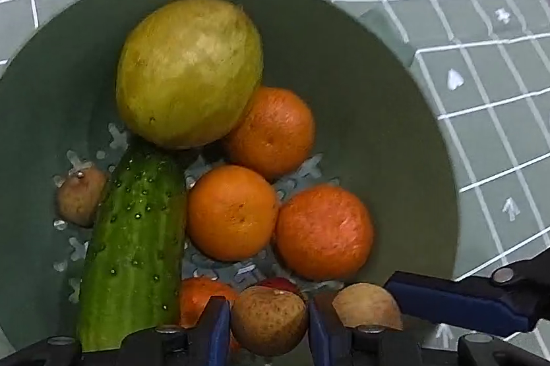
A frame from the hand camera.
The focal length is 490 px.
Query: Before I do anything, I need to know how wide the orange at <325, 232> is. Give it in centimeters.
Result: 4.7
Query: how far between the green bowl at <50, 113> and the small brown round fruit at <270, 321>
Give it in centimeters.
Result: 13.0
